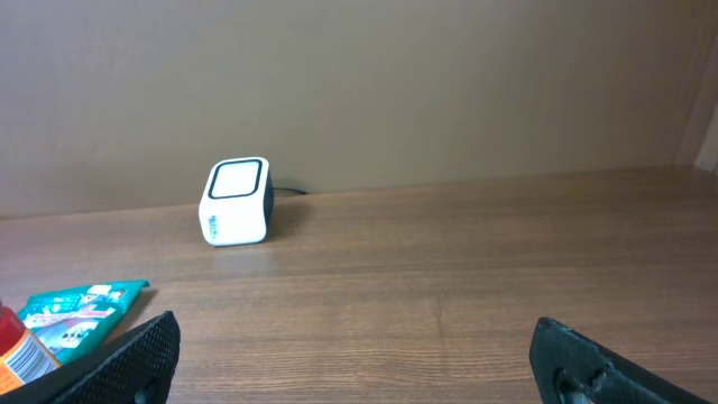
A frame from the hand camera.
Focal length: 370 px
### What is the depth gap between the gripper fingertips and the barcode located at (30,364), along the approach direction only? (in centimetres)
8 centimeters

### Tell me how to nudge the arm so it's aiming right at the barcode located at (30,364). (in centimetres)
left: 19 centimeters, down: 10 centimeters

